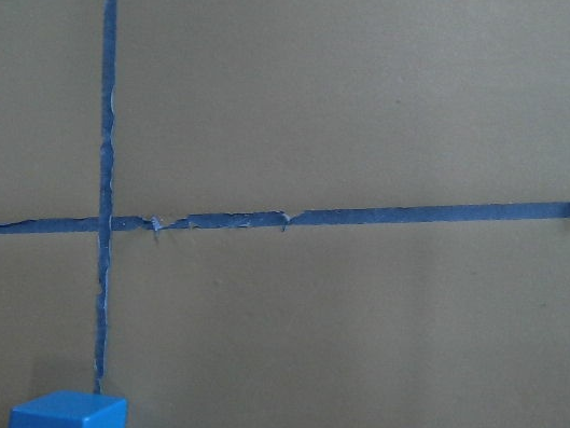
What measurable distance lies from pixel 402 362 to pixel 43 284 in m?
0.249

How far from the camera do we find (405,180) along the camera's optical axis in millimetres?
321

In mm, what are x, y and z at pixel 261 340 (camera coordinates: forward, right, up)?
(321, -15, -82)

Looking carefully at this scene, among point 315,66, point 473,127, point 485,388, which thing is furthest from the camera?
point 315,66

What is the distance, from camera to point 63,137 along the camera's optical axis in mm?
362

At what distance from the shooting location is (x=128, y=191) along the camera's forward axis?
349 millimetres

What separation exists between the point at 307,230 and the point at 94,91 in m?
0.184

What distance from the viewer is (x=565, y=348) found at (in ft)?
0.961

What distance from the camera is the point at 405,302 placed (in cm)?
31.1

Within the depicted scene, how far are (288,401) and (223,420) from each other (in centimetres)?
4.4

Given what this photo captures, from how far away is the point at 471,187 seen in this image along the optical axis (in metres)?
0.314

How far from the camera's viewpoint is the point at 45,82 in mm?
370

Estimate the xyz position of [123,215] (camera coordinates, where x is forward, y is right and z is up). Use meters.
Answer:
(0.347, -0.111, -0.001)

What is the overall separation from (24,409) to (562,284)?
329 mm

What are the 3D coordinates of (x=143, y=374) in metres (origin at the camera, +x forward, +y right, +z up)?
(0.330, -0.094, -0.107)

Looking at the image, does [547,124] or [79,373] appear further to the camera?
[79,373]

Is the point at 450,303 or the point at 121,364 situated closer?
the point at 450,303

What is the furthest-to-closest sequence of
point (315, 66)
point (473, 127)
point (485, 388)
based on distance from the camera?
point (315, 66), point (473, 127), point (485, 388)

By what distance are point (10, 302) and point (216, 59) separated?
22.2 cm

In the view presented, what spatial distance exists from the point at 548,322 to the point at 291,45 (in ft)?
0.800

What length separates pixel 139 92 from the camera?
0.358m

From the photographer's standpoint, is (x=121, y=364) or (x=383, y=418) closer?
(x=383, y=418)

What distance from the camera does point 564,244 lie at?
0.301 metres
